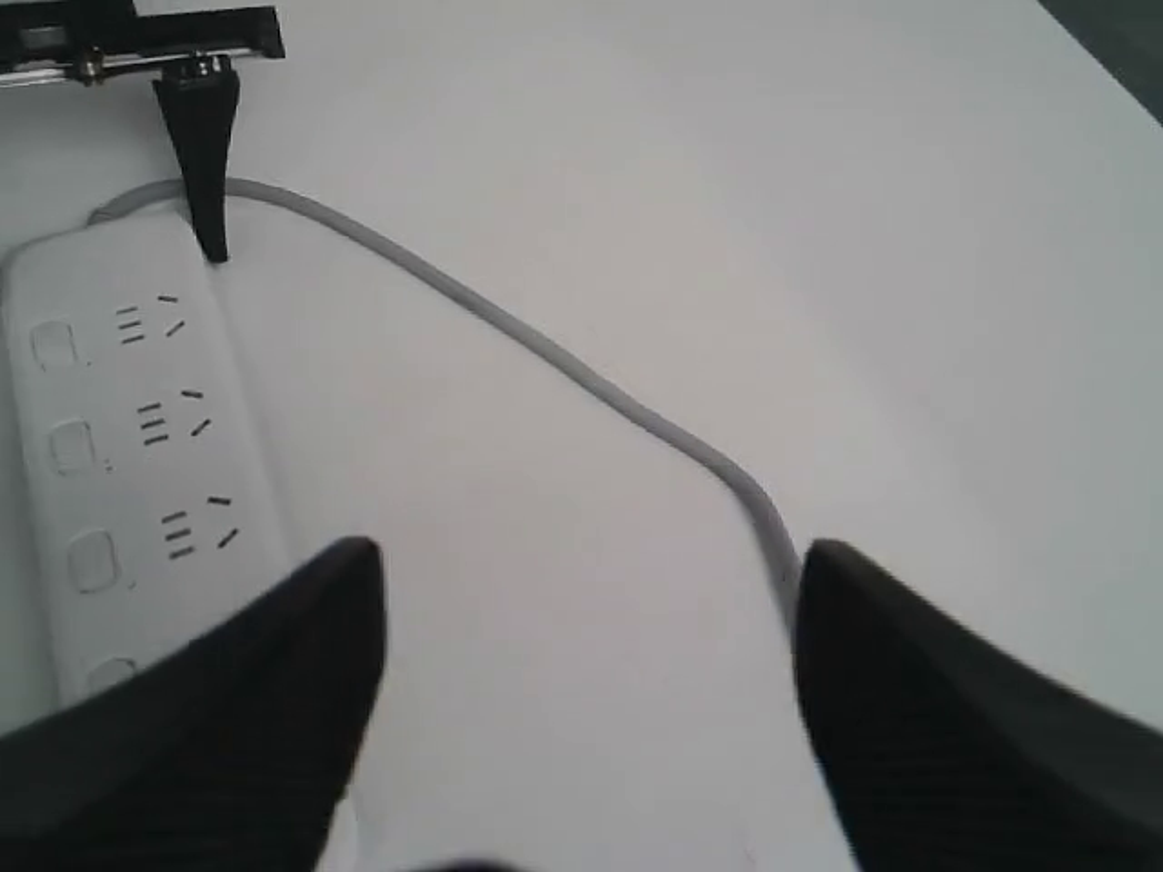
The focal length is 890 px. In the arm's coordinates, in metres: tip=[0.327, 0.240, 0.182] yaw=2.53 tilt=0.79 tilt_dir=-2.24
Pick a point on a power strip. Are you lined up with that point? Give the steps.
Power strip: pixel (159, 527)
Where the gripper would land, going straight down: (539, 753)
Error right in the picture ≈ -0.128 m
Error up in the picture ≈ 0.067 m
Picture right, in the arm's axes = (cos(yaw), sin(yaw)) = (cos(2.53), sin(2.53)) = (-0.819, 0.574)
Picture up, in the arm's axes = (-sin(yaw), cos(yaw)) = (-0.574, -0.819)
Move = error right · picture right + error up · picture up = -0.128 · (-0.819, 0.574) + 0.067 · (-0.574, -0.819) = (0.066, -0.128) m
Target = tip + move = (0.327, 0.240) + (0.066, -0.128) = (0.393, 0.112) m
Length of the move = √(0.066² + (-0.128)²) = 0.144 m
Lined up (within 0.02 m)? 0.144 ≥ 0.02, so no
